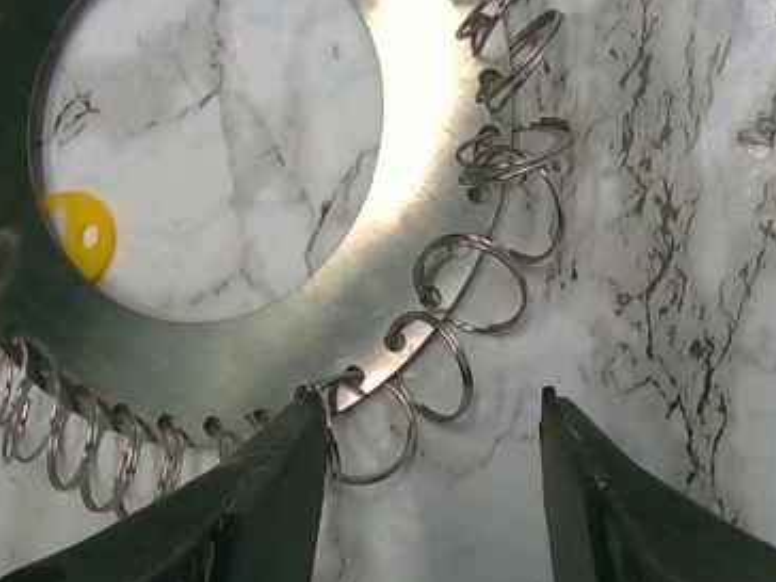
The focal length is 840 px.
Input: Of left or right, which half of the picture lacks the yellow tag seen at x=86, y=216?
Output: right
Input: Suppose you trimmed away the left half of the picture. Would most of the yellow tag seen at x=86, y=216 remain?
Output: no
